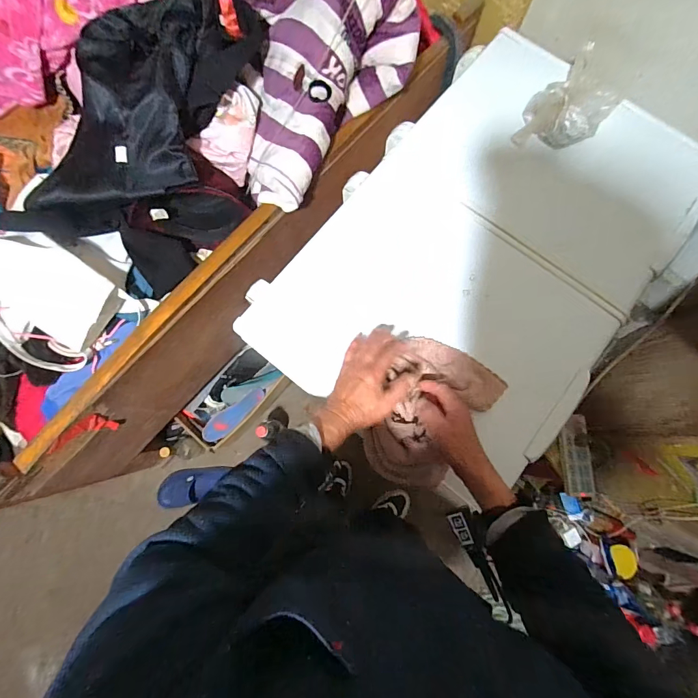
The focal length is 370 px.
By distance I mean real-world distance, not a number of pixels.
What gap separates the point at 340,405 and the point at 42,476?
0.614 metres

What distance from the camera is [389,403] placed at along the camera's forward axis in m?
0.525

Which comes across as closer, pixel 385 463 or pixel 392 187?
pixel 385 463

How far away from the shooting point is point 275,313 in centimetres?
65.2

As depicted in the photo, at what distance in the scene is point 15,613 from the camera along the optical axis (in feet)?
4.363

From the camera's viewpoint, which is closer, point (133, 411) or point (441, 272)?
point (441, 272)

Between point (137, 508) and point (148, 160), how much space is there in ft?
3.908

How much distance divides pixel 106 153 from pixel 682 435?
1387 millimetres

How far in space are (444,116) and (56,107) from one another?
926mm

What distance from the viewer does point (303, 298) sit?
2.182 ft

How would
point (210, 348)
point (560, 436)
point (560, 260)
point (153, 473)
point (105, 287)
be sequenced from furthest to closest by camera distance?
point (153, 473), point (560, 436), point (210, 348), point (105, 287), point (560, 260)

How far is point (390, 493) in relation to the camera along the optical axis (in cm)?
134.0

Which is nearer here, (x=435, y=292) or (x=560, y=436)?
(x=435, y=292)

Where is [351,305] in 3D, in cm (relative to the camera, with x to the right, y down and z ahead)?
(0.4, -7.8, 66.5)

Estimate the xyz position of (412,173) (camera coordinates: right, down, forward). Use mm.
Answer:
(116, -321, 685)

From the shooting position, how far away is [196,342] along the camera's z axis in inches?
34.12

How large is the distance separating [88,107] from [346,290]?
63.4 cm

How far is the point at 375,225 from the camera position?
0.676m

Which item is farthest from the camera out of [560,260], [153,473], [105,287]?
[153,473]

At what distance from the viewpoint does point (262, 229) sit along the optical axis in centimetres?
74.7

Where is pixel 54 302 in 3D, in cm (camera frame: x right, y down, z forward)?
(-62.0, -9.8, 78.8)

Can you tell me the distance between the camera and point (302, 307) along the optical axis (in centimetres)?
66.3

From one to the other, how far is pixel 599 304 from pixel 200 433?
1.120 meters
